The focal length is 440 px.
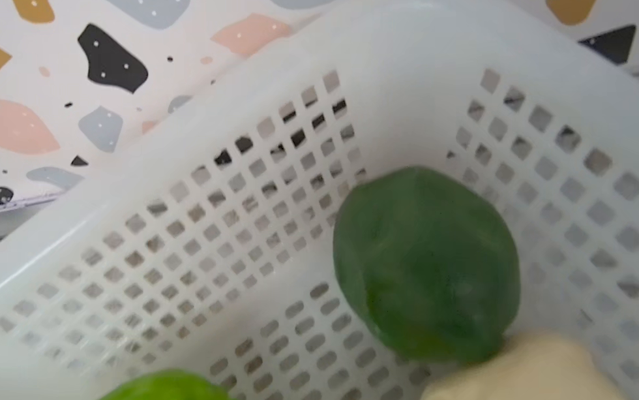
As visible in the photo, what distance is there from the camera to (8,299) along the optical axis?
0.482ft

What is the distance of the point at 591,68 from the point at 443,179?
0.056 m

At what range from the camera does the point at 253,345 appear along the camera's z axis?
0.721 ft

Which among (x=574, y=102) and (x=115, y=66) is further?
(x=115, y=66)

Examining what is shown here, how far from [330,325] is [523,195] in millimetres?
102

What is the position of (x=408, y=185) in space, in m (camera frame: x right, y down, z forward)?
(0.033, -0.005, 0.175)

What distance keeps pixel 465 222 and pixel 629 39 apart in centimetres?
16.5

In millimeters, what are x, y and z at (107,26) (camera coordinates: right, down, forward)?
(-101, -77, 198)

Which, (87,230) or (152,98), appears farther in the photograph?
(152,98)

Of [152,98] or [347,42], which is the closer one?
[347,42]

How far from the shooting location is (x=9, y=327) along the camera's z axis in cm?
15.3

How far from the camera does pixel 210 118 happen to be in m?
0.159

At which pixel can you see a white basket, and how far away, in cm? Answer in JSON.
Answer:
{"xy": [253, 230], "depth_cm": 19.8}

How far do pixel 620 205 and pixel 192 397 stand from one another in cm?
15.6

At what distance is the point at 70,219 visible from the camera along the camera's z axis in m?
0.150

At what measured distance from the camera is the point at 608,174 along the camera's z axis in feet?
0.480

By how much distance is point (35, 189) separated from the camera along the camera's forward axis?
299 mm

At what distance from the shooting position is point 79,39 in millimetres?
202
